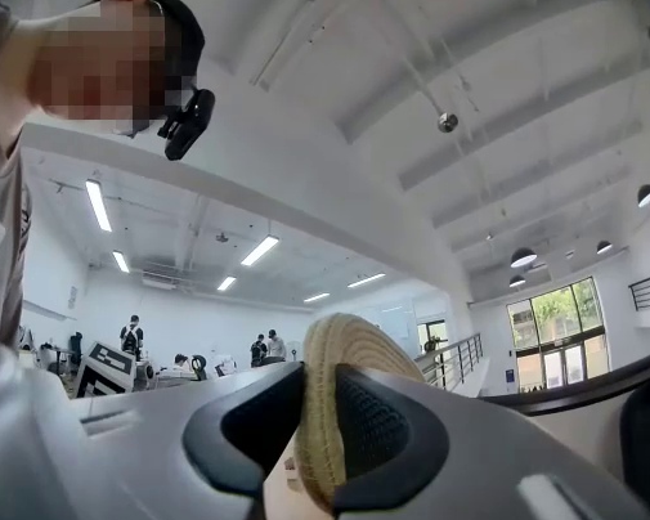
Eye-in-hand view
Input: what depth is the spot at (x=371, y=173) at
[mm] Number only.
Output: 2587
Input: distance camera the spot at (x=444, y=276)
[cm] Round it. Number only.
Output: 364
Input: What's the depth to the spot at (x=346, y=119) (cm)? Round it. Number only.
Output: 216
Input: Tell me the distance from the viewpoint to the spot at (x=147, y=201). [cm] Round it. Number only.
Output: 253
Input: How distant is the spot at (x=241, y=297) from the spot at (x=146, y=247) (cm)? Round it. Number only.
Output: 314
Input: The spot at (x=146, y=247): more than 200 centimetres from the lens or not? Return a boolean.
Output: true
